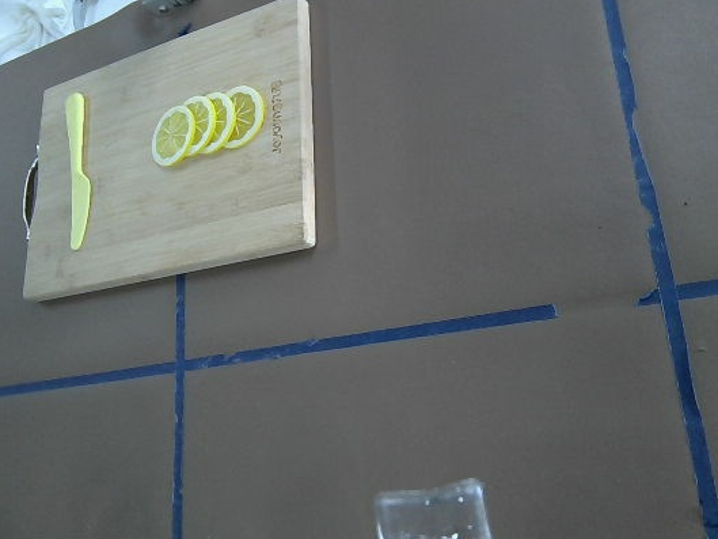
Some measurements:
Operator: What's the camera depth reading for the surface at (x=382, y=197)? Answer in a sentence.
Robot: I'd estimate 0.505 metres.
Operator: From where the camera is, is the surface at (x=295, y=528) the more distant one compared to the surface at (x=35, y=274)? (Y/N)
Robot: N
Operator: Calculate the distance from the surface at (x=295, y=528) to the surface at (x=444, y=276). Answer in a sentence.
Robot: That's roughly 0.219 metres.
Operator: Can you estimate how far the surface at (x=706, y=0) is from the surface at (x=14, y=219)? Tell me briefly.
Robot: About 0.695 metres apart.
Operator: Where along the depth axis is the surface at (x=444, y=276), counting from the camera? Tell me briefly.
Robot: Depth: 0.467 metres.
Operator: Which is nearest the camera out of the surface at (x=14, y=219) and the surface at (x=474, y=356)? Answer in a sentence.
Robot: I'd say the surface at (x=474, y=356).
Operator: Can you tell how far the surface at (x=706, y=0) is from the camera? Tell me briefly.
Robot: Roughly 0.424 metres.
